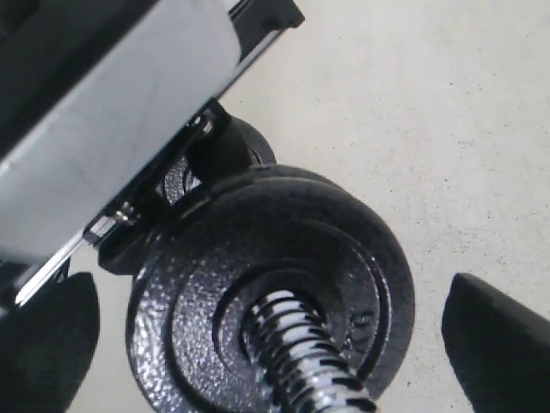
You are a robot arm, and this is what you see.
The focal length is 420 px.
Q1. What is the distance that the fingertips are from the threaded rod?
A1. 0.034m

